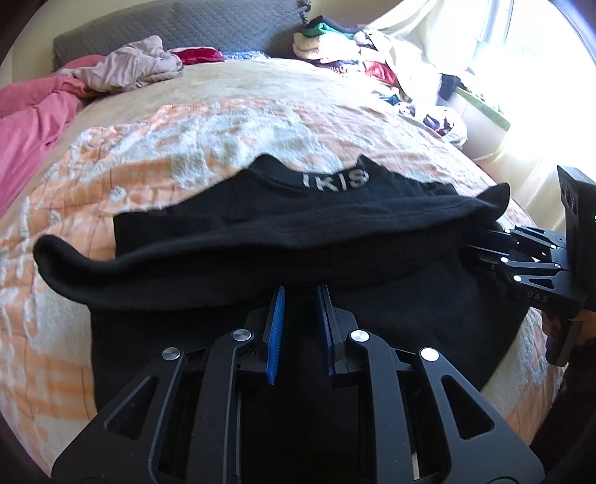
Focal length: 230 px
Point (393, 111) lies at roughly 62.0 centimetres from the camera.
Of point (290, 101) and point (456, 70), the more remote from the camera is point (456, 70).
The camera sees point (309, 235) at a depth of 12.0 centimetres.
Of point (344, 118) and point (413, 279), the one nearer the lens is point (413, 279).
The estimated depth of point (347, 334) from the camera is 7.8 centimetres.
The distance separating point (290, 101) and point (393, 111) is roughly 36.7 centimetres.
